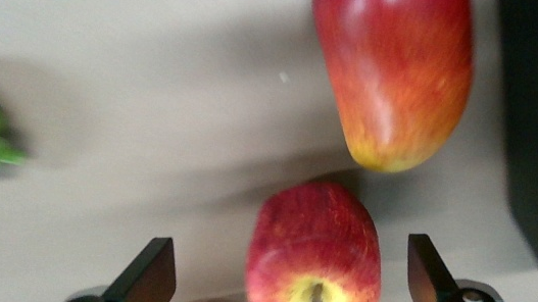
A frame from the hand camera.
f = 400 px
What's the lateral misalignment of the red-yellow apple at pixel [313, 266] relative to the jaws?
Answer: 0.8 centimetres to the right
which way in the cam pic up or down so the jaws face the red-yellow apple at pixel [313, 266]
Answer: Down
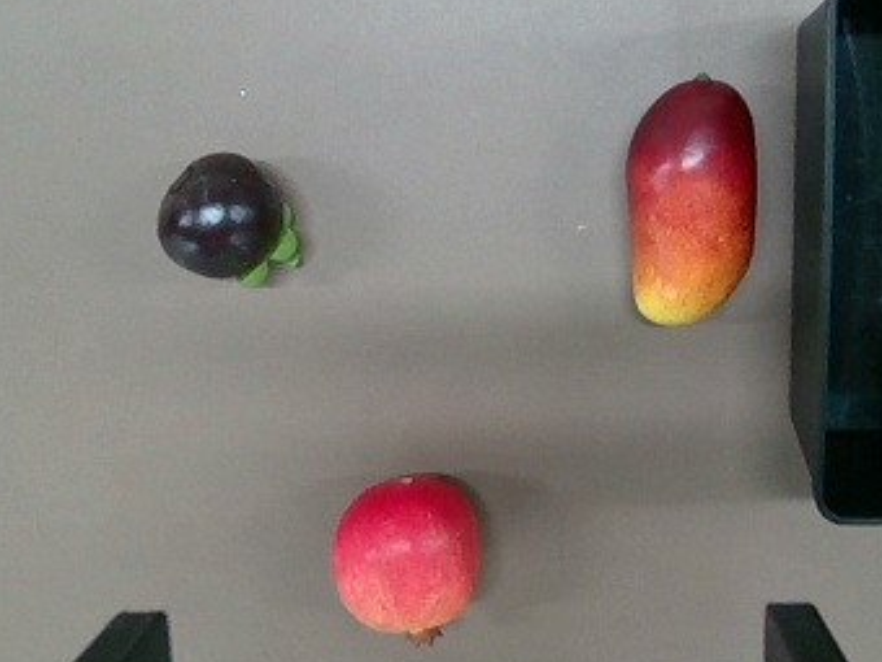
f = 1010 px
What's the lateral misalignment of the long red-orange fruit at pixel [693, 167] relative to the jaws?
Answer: 8.2 centimetres to the right
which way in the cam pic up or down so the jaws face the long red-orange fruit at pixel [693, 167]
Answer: Up
